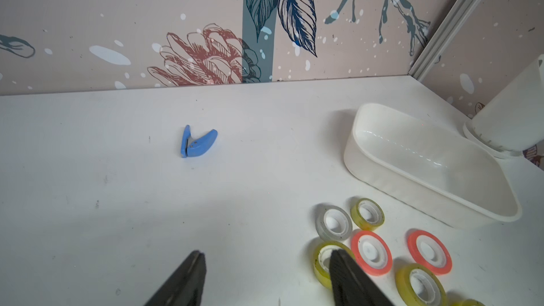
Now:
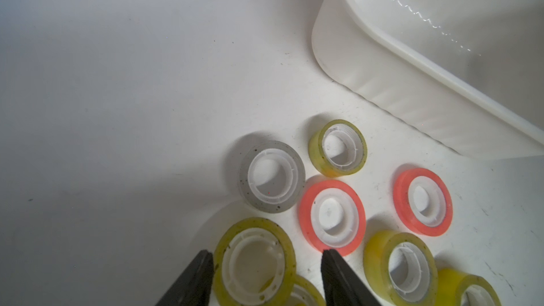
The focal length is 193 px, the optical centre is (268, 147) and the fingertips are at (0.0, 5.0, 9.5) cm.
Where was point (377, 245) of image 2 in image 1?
[401, 272]
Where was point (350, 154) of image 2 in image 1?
[375, 217]
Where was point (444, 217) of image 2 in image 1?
[446, 263]
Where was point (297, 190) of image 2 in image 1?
[348, 232]
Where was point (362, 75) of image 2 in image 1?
[373, 177]
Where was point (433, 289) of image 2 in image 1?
[444, 301]
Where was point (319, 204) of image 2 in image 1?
[362, 243]
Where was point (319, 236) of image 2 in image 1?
[366, 261]
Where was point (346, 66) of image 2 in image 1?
[364, 172]
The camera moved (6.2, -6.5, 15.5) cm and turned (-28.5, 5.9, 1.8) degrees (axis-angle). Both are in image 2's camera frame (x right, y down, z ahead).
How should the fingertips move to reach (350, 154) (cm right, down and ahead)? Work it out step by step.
Match in image 1: (375, 217)
Lens distortion: small, but non-square pixels can throw off triangulation
Estimated depth ≈ 16.1 cm
Right of the camera = (x − centre x) × depth ÷ focal length = (350 − 268) × 16.1 ÷ 193 = 6.8 cm
Down from the camera = (y − centre y) × depth ÷ focal length = (154 − 147) × 16.1 ÷ 193 = 0.6 cm
Offset = (right, down, depth) − fingertips = (6.8, 0.6, 16.1) − (0.0, 5.0, 9.5) = (6.8, -4.4, 6.6) cm
Between the fingers? no
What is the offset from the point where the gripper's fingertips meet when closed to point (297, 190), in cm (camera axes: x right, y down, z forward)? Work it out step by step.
Match in image 1: (348, 232)
Lens distortion: small, but non-square pixels can throw off triangulation
Estimated depth ≈ 13.2 cm
Right of the camera ≈ 1.9 cm
Down from the camera ≈ 2.8 cm
Offset = (right, down, depth) − fingertips = (1.9, 2.8, 13.2) − (0.0, 5.0, 9.5) = (1.9, -2.2, 3.7) cm
Between the fingers? no
